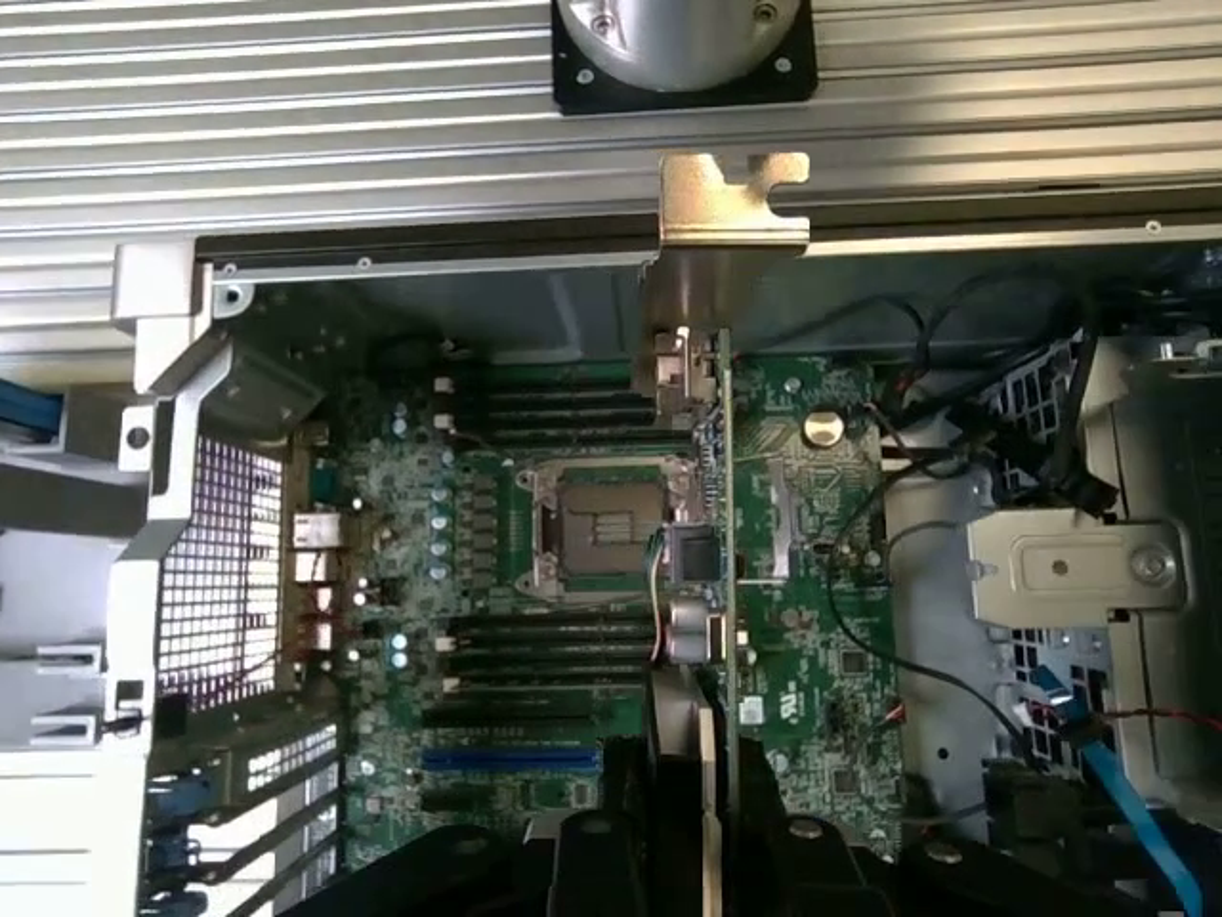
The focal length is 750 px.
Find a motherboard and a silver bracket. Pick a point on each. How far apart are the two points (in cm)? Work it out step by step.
Motherboard: pixel (527, 526), depth: about 40.4 cm
Silver bracket: pixel (1051, 568), depth: about 30.4 cm
Gap in the image plane: about 22.4 cm
Depth gap = 40.4 - 30.4 = 10.0 cm
Total distance = sqrt(gap in the image plane^2 + depth gap^2) = sqrt(22.4^2 + 10.0^2) = 24.5 cm
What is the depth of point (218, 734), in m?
0.307
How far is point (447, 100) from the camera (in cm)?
47.1
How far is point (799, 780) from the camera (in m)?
0.377
